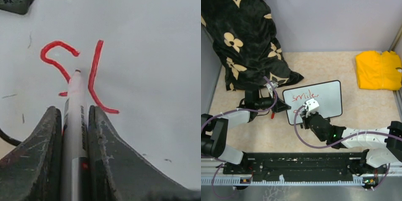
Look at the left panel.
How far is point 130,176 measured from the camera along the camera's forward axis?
0.081 m

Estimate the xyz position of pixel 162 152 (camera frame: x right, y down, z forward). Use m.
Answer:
(0.036, 0.030, 0.217)

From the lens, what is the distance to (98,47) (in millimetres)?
193

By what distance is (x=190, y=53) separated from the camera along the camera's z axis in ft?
0.584

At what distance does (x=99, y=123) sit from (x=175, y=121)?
9.3cm

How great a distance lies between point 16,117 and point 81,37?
3.14 inches

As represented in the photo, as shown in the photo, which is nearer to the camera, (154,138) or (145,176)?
(145,176)

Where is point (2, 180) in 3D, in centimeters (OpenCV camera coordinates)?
(-2.0, 1.6, 7.5)

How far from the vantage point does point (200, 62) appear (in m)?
0.180

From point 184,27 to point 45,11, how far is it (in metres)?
0.073

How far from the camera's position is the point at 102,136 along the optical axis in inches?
4.26

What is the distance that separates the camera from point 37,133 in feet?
0.361

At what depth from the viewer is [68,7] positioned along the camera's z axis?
0.185 meters

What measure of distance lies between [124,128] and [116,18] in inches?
2.69

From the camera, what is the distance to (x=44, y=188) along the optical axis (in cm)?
7.5

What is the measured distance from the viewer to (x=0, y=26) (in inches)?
8.08

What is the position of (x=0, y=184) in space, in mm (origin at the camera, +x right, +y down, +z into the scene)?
(-20, 16, 72)
